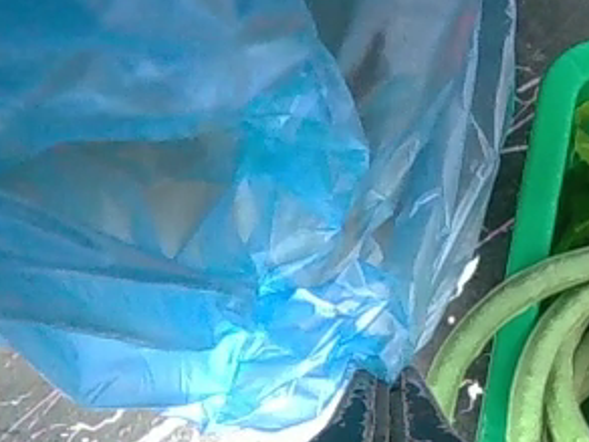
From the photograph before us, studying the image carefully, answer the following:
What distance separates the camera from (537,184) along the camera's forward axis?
23.6cm

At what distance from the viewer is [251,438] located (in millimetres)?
308

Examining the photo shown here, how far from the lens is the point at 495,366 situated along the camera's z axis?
0.23 meters

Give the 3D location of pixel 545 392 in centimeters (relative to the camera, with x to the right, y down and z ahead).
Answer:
(7.3, 5.0, 22.0)

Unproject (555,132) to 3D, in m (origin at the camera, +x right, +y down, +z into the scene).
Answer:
(0.080, -0.027, 0.236)

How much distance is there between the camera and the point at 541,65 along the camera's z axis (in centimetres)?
29.6

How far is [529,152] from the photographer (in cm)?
23.8

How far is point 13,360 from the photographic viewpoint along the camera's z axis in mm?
328

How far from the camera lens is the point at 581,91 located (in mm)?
238

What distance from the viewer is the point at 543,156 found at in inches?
9.29

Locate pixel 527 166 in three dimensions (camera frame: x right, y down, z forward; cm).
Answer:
(7.2, -1.7, 23.8)

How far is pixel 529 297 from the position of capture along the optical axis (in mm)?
223
